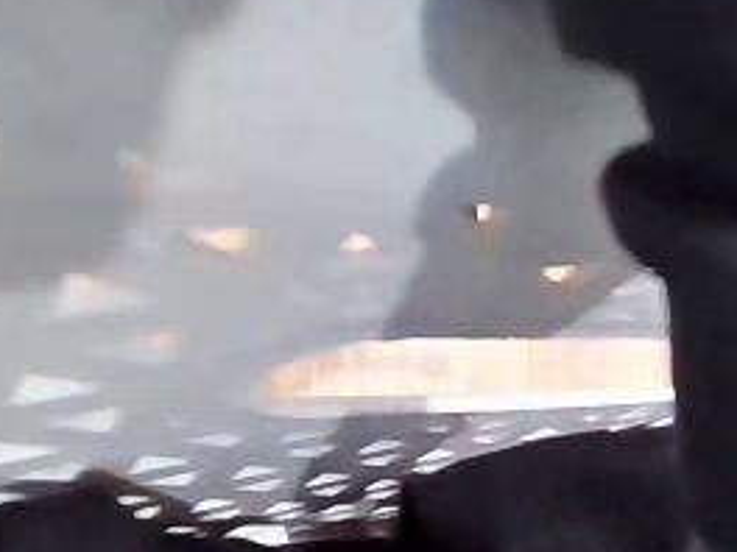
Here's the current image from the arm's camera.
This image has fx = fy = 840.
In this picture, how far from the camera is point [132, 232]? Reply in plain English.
Looking through the camera, point [132, 232] is about 8.7 cm away.
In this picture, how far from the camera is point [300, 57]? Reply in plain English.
Looking through the camera, point [300, 57] is about 8.0 cm away.
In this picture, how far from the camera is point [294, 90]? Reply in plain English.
Looking through the camera, point [294, 90] is about 8.1 cm away.
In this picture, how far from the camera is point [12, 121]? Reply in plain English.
Looking through the camera, point [12, 121] is about 7.6 cm away.
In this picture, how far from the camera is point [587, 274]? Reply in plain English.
Looking through the camera, point [587, 274] is about 10.9 cm away.
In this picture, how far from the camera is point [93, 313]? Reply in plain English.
Looking through the camera, point [93, 313] is about 9.6 cm away.
